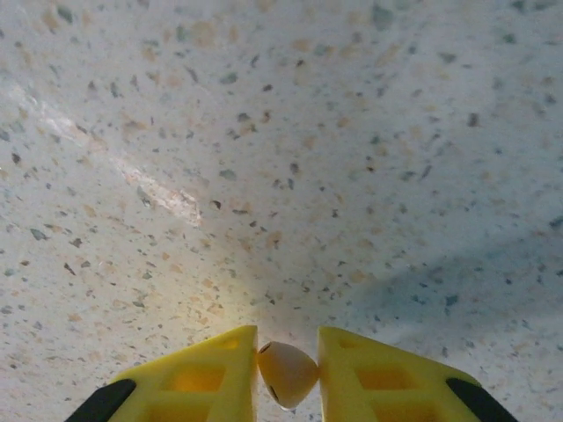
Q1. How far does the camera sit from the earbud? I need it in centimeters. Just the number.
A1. 9.1

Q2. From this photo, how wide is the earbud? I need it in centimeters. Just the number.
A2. 1.8

